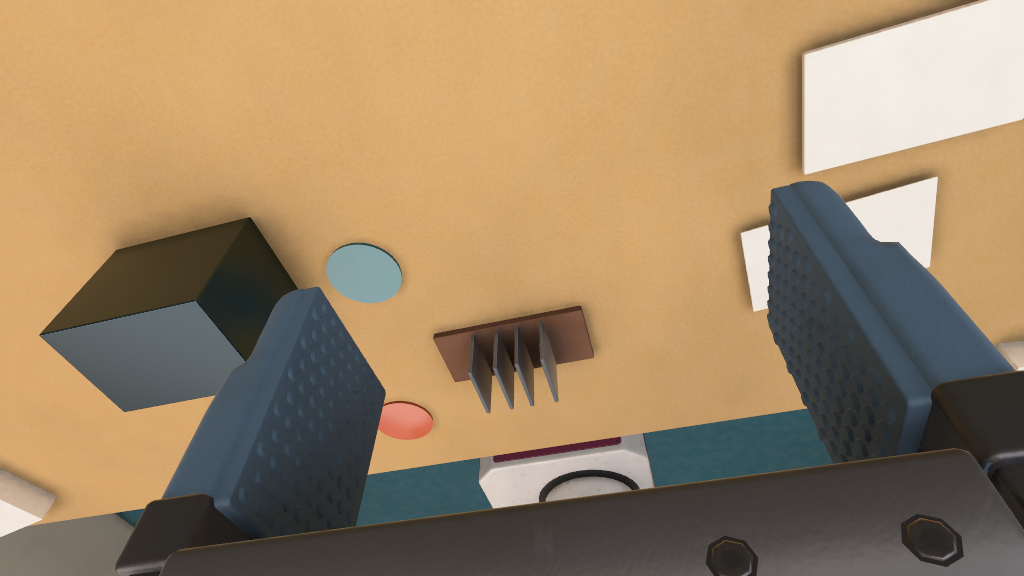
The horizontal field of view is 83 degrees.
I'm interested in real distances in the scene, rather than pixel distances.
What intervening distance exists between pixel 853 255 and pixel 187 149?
73.2 centimetres

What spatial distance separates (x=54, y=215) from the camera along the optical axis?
2.377 ft

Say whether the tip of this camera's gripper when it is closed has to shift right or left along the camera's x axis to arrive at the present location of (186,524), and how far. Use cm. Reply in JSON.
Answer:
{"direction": "left", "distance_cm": 5.6}

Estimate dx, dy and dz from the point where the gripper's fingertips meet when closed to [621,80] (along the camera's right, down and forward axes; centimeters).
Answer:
(10.7, -22.2, 47.8)

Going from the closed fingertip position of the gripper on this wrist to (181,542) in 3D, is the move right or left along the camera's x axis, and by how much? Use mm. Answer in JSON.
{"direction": "left", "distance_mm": 56}

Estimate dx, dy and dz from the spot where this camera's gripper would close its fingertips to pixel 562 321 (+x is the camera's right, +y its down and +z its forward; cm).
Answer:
(6.3, 4.3, 68.4)

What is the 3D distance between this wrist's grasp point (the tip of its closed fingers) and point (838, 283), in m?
0.060

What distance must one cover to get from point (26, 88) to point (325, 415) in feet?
2.419

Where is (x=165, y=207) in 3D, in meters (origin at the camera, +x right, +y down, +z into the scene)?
(-0.429, -0.100, 0.715)

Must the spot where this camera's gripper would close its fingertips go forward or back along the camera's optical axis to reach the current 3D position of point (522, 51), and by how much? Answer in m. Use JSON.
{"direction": "forward", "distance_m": 0.460}

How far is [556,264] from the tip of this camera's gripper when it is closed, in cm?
63.8

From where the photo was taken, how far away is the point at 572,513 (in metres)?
0.064

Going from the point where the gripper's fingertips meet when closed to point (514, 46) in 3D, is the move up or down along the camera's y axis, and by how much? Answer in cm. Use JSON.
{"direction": "up", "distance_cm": 24.9}

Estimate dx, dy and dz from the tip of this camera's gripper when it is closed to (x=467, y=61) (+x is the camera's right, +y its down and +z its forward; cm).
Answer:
(-5.4, -23.8, 46.7)

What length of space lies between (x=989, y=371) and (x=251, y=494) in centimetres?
10.5

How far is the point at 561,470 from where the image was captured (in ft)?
3.780

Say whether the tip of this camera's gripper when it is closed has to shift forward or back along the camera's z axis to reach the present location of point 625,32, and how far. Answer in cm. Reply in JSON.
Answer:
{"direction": "forward", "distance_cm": 44.7}

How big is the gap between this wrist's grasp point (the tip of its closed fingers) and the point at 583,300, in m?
0.681

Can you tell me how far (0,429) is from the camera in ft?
3.318

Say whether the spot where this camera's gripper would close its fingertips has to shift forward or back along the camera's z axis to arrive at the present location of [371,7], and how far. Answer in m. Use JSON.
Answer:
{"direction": "forward", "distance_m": 0.434}
